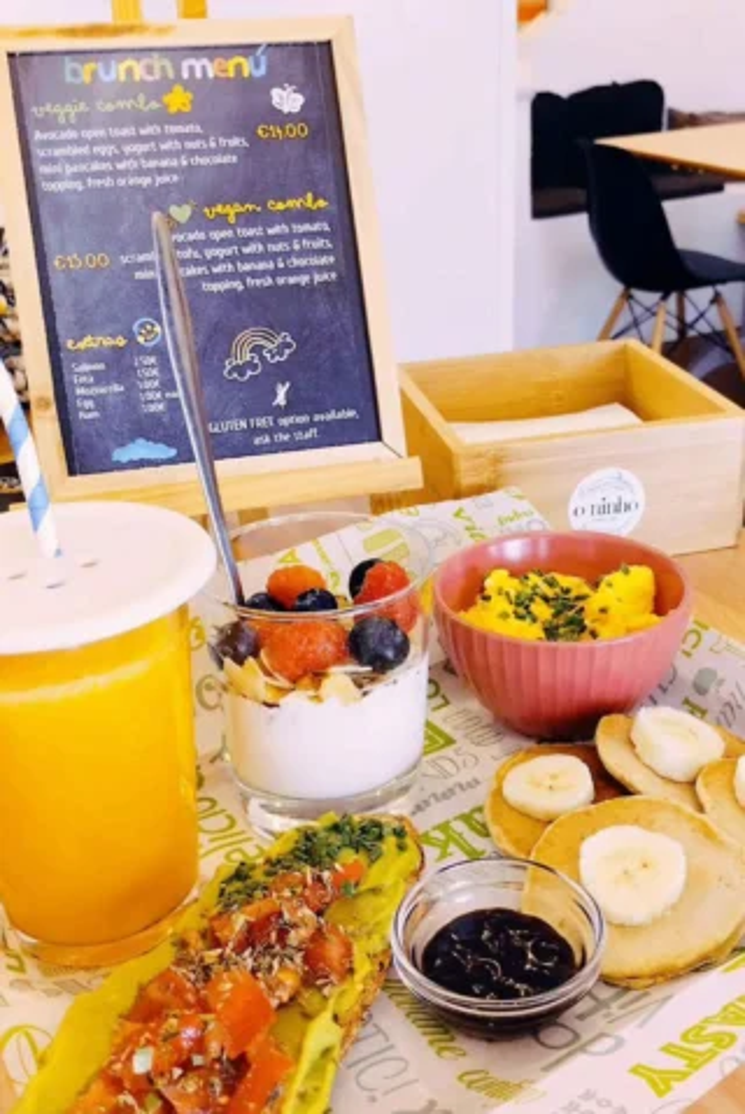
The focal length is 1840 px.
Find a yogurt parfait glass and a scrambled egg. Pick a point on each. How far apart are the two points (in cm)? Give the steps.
Yogurt parfait glass: pixel (324, 666), depth ≈ 69.1 cm
Scrambled egg: pixel (564, 605), depth ≈ 79.8 cm
Offset in the image plane ≈ 10.3 cm
Depth offset = 79.8 - 69.1 = 10.7 cm
Total distance = sqrt(offset in the image plane^2 + depth offset^2) = sqrt(10.3^2 + 10.7^2) = 14.9 cm
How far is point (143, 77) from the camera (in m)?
0.823
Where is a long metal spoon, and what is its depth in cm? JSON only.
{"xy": [192, 389], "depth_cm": 71.0}
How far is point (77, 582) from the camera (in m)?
0.630
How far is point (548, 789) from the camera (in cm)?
72.2
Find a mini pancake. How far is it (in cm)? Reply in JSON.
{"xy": [518, 822], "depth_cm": 71.7}
